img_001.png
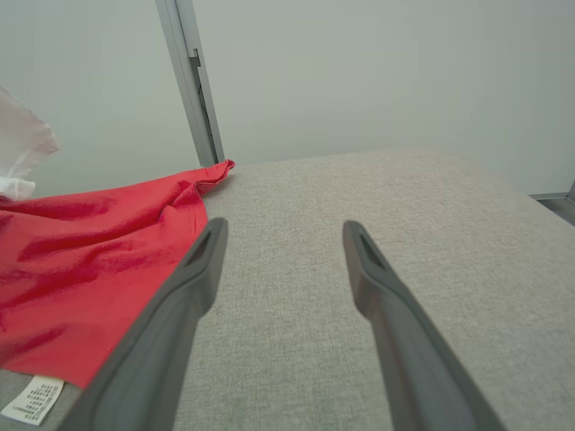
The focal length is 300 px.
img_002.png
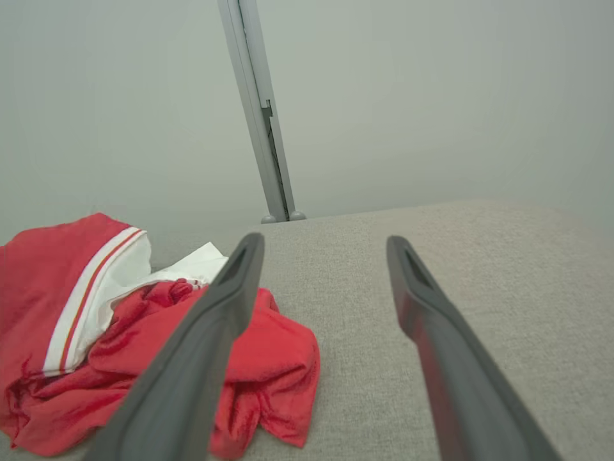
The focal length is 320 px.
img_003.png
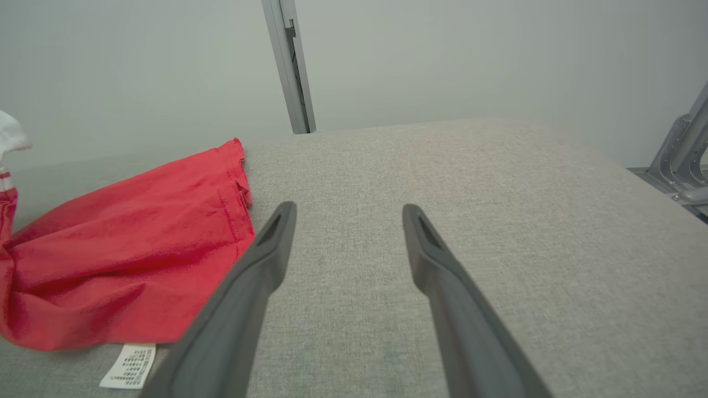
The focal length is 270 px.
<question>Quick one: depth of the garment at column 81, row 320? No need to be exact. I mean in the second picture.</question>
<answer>23 centimetres or so.</answer>
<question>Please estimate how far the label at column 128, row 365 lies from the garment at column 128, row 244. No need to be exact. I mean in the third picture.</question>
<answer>About 8 centimetres apart.</answer>
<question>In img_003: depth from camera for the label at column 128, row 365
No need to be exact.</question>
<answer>About 16 centimetres from the camera.</answer>
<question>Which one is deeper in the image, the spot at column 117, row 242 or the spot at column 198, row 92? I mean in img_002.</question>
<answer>My answer is the spot at column 198, row 92.</answer>
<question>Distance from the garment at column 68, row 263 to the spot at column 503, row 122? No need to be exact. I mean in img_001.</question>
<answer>Roughly 84 centimetres.</answer>
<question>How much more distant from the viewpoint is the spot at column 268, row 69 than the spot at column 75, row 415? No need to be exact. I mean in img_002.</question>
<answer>By about 41 centimetres.</answer>
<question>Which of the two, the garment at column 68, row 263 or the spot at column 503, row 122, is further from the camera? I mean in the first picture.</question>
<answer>The spot at column 503, row 122 lies farther out.</answer>
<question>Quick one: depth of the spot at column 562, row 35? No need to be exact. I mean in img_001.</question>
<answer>The camera is 56 centimetres from the spot at column 562, row 35.</answer>
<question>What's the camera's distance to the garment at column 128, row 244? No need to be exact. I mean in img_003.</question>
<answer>It's roughly 20 centimetres from the lens.</answer>
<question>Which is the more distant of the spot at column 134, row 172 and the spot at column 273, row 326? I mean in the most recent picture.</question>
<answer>The spot at column 134, row 172 is more distant.</answer>
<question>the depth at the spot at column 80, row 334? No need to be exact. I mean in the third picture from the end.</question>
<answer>19 centimetres.</answer>
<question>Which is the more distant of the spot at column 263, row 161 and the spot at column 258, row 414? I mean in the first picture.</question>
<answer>The spot at column 263, row 161, it's more distant.</answer>
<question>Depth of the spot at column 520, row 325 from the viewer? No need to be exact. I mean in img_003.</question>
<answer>15 centimetres.</answer>
